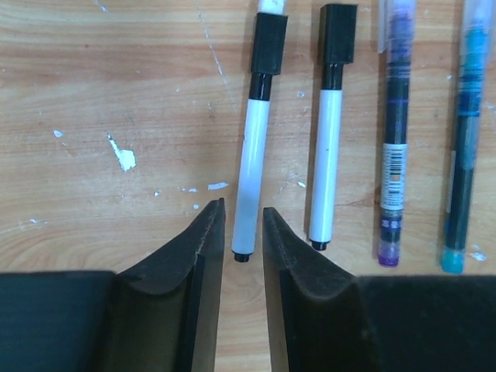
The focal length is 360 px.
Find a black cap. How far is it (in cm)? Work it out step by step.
Location: (336, 17)
Edge pixels: (335, 63), (339, 4)
Size in pixels = √((339 - 335)² + (63 - 4)²) = 59 px
Real size ≈ 2.3 cm
Depth = focal length · real size / size in pixels = 360 · 2.3 / 59 = 14.0 cm
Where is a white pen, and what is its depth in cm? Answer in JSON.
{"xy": [270, 22], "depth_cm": 13.8}
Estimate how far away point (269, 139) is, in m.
0.16
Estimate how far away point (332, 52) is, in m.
0.14
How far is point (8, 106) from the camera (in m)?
0.14
